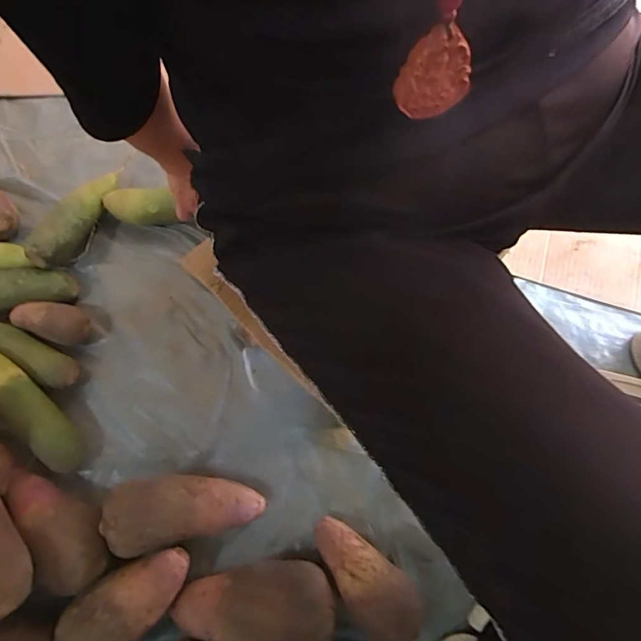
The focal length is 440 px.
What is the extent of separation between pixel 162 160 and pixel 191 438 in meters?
0.349

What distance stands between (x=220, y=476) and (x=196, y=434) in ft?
0.202

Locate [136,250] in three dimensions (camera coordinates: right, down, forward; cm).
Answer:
(-29.6, -11.2, 67.5)

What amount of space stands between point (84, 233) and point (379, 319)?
547 millimetres

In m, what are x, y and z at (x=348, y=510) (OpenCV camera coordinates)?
(0.030, 0.223, 0.559)

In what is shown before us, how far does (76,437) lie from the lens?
1.855 ft

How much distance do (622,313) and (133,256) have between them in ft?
2.358

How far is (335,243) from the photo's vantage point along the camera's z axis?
28.5 centimetres

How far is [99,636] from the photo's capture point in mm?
450

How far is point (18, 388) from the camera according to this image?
0.527m

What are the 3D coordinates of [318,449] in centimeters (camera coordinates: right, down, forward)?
(-0.6, 15.7, 57.3)

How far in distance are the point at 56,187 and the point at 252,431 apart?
0.517m

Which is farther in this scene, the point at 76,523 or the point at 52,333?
the point at 52,333

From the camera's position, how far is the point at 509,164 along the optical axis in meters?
0.257

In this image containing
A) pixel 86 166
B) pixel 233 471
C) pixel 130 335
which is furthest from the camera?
pixel 86 166

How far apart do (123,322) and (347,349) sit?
46.4cm

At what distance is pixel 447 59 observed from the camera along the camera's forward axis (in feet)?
0.636

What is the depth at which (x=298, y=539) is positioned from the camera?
1.822 ft

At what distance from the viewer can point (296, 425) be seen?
580mm

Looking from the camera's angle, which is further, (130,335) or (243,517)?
(130,335)

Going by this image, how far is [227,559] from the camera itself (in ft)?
1.769

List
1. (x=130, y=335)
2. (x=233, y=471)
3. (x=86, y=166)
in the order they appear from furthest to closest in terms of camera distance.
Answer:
(x=86, y=166)
(x=130, y=335)
(x=233, y=471)

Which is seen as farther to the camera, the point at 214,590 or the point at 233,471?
the point at 233,471
